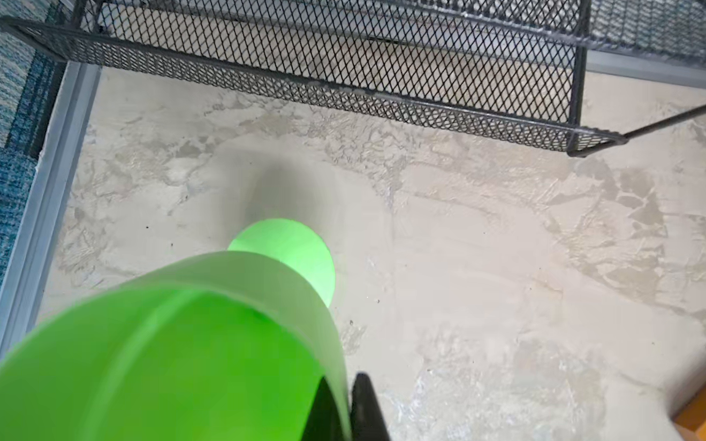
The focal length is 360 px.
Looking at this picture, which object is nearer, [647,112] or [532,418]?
[532,418]

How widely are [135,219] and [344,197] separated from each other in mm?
163

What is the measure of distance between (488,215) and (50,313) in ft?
1.119

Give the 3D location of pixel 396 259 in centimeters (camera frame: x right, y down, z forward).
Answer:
(3.3, 2.7, 28.7)

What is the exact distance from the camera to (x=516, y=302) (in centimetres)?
28.9

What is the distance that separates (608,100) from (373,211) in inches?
9.01

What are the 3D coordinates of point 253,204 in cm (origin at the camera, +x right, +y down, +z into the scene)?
(-8.0, -1.3, 28.4)

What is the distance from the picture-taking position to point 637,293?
11.68 inches

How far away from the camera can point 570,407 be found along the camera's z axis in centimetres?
28.4

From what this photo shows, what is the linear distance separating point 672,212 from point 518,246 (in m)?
0.136

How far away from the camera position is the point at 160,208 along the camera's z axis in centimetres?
27.9

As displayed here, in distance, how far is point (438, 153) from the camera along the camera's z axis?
11.74 inches

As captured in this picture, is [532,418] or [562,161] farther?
[562,161]

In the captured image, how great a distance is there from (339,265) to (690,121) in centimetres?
32.9

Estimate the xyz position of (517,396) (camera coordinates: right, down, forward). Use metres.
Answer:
(0.121, 0.121, 0.282)

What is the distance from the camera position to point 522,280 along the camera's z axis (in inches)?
11.48

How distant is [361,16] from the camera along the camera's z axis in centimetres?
28.4

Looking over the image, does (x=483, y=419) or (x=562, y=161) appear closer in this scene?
(x=483, y=419)

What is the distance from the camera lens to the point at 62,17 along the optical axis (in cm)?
31.5

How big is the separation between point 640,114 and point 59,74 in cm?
53.4

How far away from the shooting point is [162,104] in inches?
11.32
